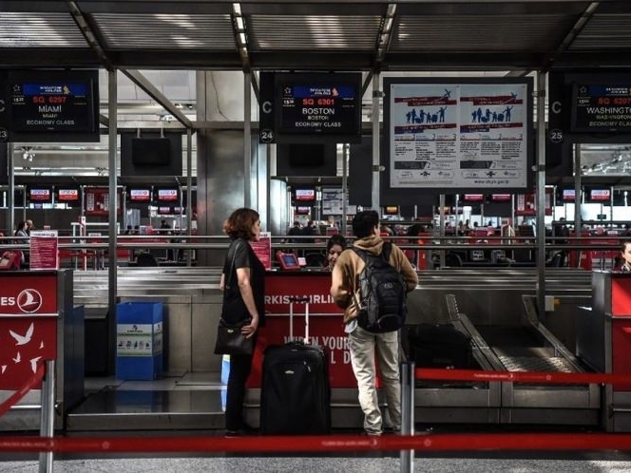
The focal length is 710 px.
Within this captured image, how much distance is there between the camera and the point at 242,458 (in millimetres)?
4861

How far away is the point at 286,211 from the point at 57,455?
16830 mm

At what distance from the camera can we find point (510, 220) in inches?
877

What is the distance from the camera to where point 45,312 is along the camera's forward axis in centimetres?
562

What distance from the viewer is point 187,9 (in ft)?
19.0

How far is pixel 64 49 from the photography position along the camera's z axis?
6850mm

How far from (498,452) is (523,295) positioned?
2.69m

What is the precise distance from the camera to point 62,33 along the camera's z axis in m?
6.39

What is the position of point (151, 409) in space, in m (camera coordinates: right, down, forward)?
(-1.33, 1.40, 5.75)

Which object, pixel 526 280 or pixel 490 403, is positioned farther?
pixel 526 280

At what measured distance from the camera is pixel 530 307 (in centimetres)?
732

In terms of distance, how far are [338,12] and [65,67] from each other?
3018 millimetres

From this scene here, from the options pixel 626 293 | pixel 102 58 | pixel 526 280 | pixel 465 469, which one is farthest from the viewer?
pixel 526 280

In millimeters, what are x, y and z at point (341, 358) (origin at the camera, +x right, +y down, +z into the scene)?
(223, 1042, 6050)

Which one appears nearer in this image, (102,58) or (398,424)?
(398,424)

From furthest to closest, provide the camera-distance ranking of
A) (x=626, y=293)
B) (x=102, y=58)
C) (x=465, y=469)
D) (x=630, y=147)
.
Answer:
(x=630, y=147), (x=102, y=58), (x=626, y=293), (x=465, y=469)

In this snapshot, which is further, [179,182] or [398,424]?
[179,182]

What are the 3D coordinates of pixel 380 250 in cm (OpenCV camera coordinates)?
(47, 10, 508)

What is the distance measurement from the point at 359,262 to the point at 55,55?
393 cm

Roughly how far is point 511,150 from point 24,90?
16.1 feet

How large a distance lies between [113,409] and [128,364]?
126 cm

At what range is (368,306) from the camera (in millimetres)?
4874

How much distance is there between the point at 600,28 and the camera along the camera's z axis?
20.3ft
